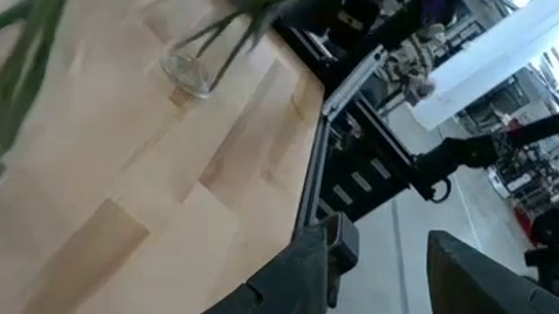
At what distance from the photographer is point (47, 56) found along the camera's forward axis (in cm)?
18.2

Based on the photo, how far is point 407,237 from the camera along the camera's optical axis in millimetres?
3132

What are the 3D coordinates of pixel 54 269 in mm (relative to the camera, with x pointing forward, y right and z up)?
(217, -102, -52)

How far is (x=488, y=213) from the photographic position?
448.1cm

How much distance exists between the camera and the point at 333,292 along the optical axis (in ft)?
1.005

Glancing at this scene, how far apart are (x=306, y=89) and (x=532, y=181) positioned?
4.364m

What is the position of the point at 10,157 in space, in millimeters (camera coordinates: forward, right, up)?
(211, -116, 0)

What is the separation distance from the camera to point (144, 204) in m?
0.284

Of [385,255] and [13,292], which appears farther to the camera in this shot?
[385,255]

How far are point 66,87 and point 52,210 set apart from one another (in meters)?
0.094

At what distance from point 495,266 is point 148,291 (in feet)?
0.679

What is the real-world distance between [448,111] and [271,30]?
4.060 m

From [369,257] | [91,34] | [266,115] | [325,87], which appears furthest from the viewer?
[369,257]

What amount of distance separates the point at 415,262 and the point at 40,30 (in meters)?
3.086

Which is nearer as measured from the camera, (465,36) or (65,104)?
(65,104)

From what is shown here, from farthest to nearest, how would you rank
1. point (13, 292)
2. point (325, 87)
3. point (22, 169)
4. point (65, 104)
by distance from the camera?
1. point (325, 87)
2. point (65, 104)
3. point (22, 169)
4. point (13, 292)

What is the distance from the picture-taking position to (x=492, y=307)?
68 mm

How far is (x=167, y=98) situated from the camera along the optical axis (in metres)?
0.373

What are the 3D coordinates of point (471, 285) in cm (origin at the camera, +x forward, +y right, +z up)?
(7.5, 3.5, -2.3)

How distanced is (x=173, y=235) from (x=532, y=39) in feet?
14.966

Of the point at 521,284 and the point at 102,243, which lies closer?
the point at 521,284

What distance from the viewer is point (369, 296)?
2.241 meters

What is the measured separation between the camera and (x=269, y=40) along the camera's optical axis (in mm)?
652
